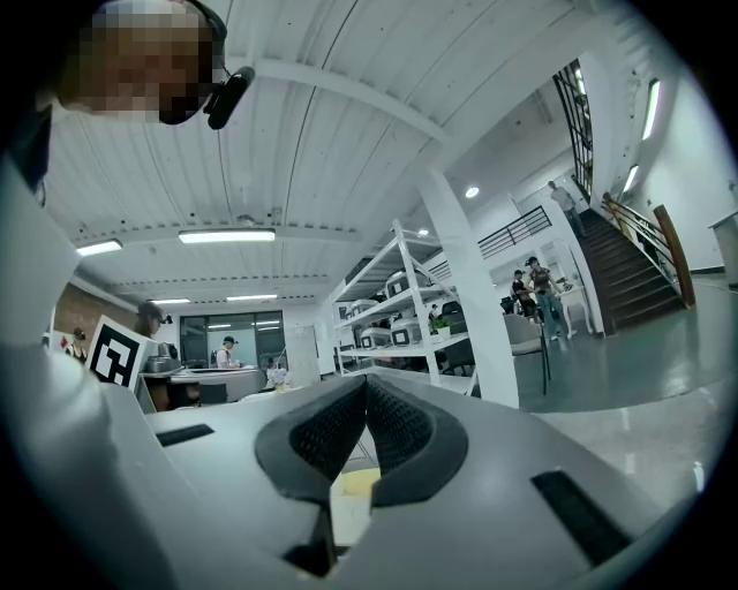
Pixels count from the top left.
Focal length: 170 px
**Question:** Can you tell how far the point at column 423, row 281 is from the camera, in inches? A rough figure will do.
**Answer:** about 58 in

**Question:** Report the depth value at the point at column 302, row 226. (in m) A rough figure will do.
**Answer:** about 2.39 m

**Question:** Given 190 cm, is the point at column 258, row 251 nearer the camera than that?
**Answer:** no

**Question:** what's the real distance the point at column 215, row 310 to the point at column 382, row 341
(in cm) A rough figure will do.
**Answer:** about 546 cm

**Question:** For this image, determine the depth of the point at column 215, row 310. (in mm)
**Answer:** about 4329 mm

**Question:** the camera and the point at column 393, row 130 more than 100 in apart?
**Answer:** no

